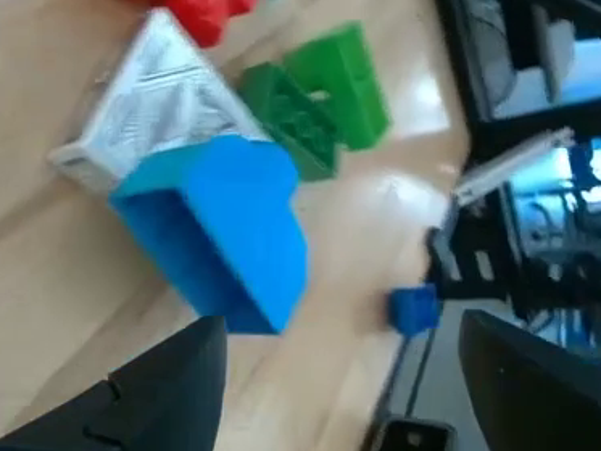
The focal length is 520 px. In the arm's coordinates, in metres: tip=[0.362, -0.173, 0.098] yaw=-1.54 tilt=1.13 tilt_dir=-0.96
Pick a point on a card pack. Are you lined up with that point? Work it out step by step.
Card pack: pixel (147, 100)
Going straight down, the gripper lands at: (52, 327)
Offset right in the picture ≈ 0.017 m
Offset up in the picture ≈ 0.075 m
Picture right, in the arm's axes = (cos(yaw), sin(yaw)) = (cos(-1.54), sin(-1.54)) = (0.031, -1.000)
Picture up, in the arm's axes = (-sin(yaw), cos(yaw)) = (1.000, 0.031)
Move = offset right × picture right + offset up × picture up = 0.017 × (0.031, -1.000) + 0.075 × (1.000, 0.031) = (0.076, -0.015) m
Goal = tip + move = (0.362, -0.173) + (0.076, -0.015) = (0.438, -0.188) m
Distance to move = √(0.076² + (-0.015)²) = 0.077 m
Lined up (within 0.02 m)? 0.077 ≥ 0.02, so no
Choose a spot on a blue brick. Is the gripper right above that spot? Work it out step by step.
Blue brick: pixel (219, 235)
Going straight down, the gripper lands at: (52, 327)
Offset right in the picture ≈ 0.016 m
Offset up in the picture ≈ 0.026 m
Picture right, in the arm's axes = (cos(yaw), sin(yaw)) = (cos(-1.54), sin(-1.54)) = (0.031, -1.000)
Picture up, in the arm's axes = (-sin(yaw), cos(yaw)) = (1.000, 0.031)
Move = offset right × picture right + offset up × picture up = 0.016 × (0.031, -1.000) + 0.026 × (1.000, 0.031) = (0.026, -0.015) m
Goal = tip + move = (0.362, -0.173) + (0.026, -0.015) = (0.388, -0.188) m
Distance to move = √(0.026² + (-0.015)²) = 0.030 m
Lined up (within 0.02 m)? 0.030 ≥ 0.02, so no
